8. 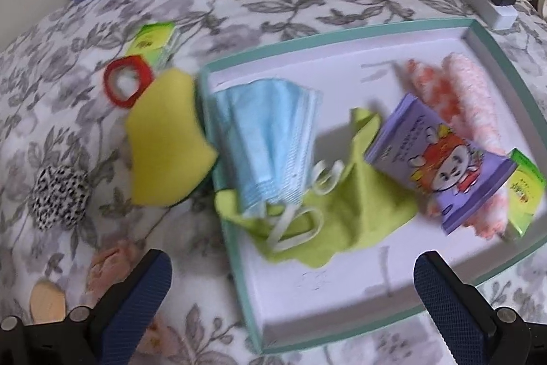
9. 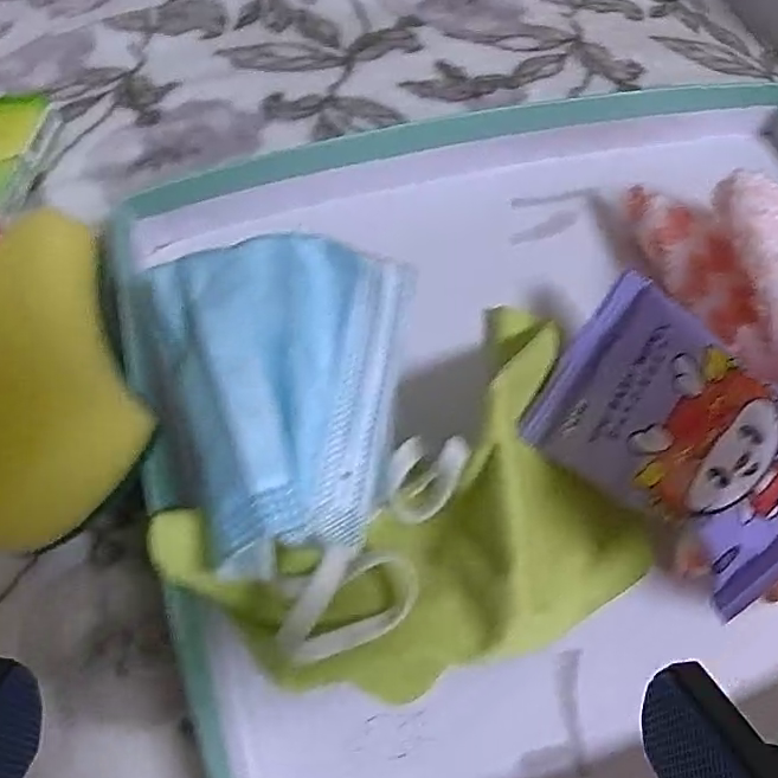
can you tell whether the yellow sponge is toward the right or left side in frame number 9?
left
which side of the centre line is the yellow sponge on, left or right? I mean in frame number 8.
left
